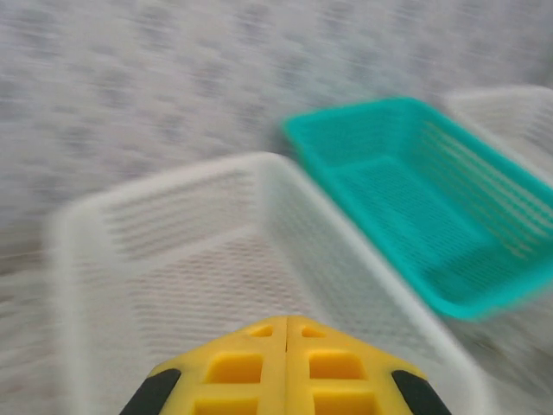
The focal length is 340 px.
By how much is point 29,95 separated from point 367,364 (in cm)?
45.9

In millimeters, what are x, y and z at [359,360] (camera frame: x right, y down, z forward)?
(16, 31, 68)

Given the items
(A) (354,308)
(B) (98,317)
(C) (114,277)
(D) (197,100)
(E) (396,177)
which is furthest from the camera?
(E) (396,177)

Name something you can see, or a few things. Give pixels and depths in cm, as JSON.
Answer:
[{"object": "white basket", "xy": [173, 251], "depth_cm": 42.2}]

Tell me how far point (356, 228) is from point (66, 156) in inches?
14.96

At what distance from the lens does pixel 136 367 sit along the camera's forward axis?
316 mm

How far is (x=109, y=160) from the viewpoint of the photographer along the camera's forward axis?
0.465 metres

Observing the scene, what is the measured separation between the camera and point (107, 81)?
15.64 inches

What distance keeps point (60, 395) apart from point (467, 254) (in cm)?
50.1

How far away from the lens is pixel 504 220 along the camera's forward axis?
46.3 centimetres

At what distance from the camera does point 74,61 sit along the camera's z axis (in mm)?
371

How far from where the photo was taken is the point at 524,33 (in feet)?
1.935

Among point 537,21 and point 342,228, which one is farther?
point 537,21

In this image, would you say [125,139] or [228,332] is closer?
[228,332]

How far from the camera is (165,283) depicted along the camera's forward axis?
0.398 m

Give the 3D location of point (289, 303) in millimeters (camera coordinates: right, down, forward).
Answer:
(11, 111, 391)

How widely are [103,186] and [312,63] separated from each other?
1.142 feet

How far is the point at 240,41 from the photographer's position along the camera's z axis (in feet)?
1.388
